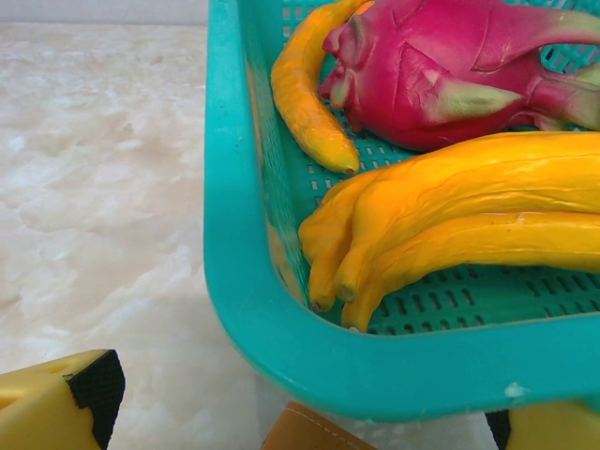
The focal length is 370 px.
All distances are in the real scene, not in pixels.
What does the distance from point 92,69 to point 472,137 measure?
32.8cm

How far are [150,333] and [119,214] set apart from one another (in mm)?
84

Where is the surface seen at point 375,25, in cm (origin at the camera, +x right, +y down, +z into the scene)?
(4.3, -11.5, 20.7)

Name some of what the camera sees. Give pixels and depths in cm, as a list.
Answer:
- card holder (314, 432): 13.6 cm

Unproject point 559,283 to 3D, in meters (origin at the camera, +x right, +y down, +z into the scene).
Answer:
(0.132, 0.028, 0.186)

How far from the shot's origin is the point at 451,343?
68 mm

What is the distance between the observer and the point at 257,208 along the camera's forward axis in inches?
3.67

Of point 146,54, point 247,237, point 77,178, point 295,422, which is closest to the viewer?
point 247,237

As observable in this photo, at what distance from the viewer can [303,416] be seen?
0.140m

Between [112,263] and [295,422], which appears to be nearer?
[295,422]

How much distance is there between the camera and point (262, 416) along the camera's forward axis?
0.151m

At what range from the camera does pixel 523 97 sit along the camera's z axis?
7.45 inches

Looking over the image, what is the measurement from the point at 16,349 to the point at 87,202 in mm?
94

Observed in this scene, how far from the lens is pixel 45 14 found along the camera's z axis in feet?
1.303

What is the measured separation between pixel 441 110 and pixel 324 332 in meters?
0.163

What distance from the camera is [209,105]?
4.81 inches

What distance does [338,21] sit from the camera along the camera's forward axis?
0.290 metres

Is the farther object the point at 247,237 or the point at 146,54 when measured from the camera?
the point at 146,54
